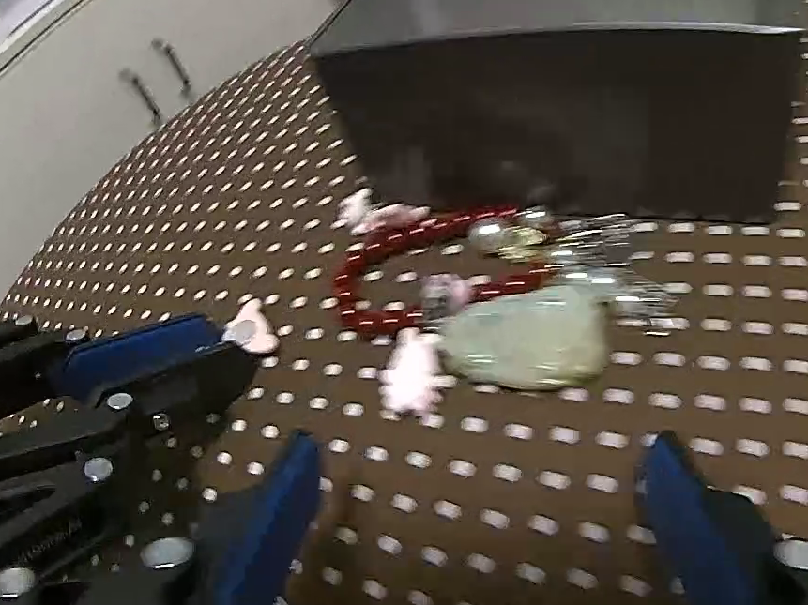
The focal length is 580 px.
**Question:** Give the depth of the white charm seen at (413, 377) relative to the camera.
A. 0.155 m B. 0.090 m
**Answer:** A

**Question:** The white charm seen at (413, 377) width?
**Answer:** 0.016 m

